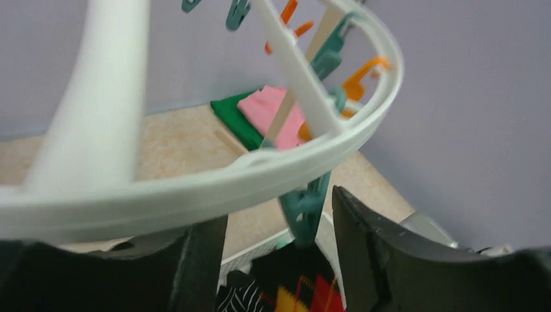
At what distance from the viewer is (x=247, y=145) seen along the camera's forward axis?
28.48 inches

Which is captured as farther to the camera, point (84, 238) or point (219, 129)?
point (219, 129)

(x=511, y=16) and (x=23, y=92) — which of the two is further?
(x=511, y=16)

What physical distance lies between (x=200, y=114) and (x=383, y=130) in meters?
0.567

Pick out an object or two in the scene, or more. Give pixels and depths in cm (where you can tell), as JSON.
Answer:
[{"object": "ring", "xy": [195, 188]}, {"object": "striped sock", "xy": [235, 298], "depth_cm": 43.7}, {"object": "teal clip", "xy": [305, 208]}]

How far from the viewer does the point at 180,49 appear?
0.633 m

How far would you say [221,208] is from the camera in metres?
0.093

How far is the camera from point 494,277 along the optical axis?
0.046m

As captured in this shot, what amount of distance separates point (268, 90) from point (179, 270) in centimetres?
80.0

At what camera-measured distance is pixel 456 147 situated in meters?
0.757

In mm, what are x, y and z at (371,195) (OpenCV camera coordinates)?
(260, 113, 795)

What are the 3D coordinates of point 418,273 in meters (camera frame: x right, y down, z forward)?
(0.033, 0.028, 0.067)

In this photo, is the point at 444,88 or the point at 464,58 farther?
the point at 444,88

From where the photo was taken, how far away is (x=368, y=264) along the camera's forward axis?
105mm

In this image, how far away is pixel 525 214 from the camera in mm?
679

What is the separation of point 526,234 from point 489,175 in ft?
0.535

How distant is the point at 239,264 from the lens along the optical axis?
500 mm

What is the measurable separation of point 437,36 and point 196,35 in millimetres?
603
